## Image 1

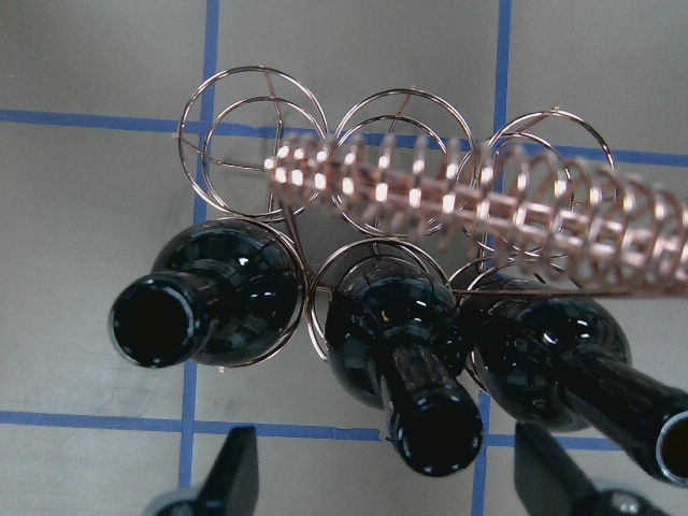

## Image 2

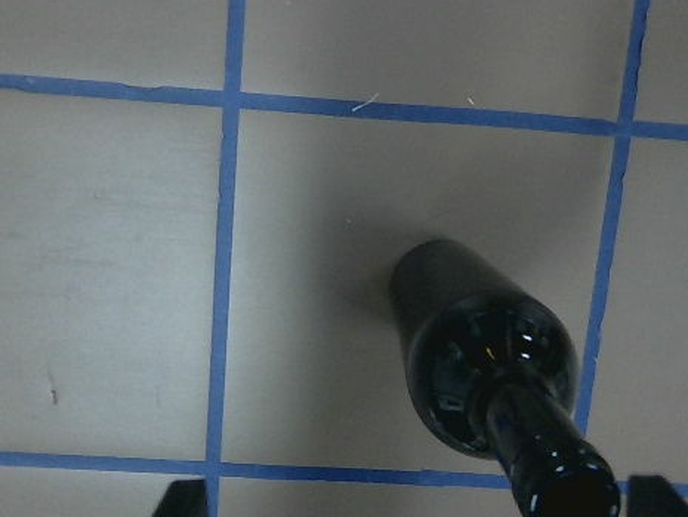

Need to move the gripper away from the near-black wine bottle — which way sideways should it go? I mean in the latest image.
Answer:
Left.
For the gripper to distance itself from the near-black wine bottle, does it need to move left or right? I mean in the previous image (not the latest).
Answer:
Right.
